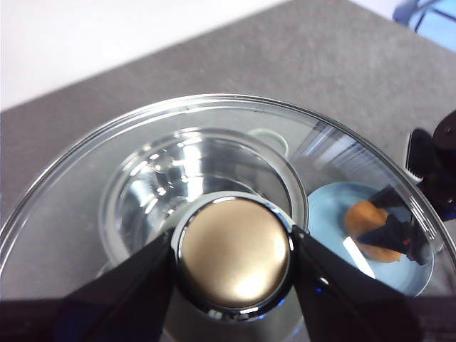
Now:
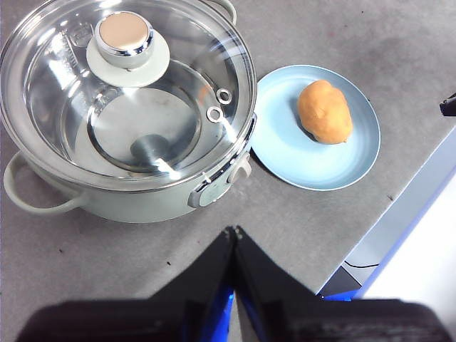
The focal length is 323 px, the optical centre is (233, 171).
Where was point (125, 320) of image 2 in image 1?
on the gripper
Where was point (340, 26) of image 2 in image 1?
[381, 148]
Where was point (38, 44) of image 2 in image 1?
[131, 174]
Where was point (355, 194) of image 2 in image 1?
hidden
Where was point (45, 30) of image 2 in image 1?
[137, 163]
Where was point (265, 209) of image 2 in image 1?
hidden
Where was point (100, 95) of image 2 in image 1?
[171, 211]
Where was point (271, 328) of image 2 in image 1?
on the gripper
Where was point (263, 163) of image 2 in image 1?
hidden
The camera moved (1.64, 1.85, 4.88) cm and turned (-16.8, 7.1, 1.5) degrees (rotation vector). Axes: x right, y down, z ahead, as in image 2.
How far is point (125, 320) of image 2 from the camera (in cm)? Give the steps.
In image 1: it moves with the camera, so can't triangulate
Depth by eye ≈ 5.3 cm
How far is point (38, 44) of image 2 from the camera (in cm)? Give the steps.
In image 1: (131, 174)
Lens distortion: small
Without the rotation = (131, 174) rotated by (16.8, -7.1, -1.5) degrees = (78, 78)
Parallax in x = 78 - 38 = 40 px
Pixels from centre = 78 - 233 = -155 px
Depth = (focal length × move right - pixels from centre × move ahead) / parallax = (323 × 1.64 - (-155) × 4.88) / 40 = (529.72 - (-756.4)) / 40 = 1286.12 / 40 = 32.2 cm
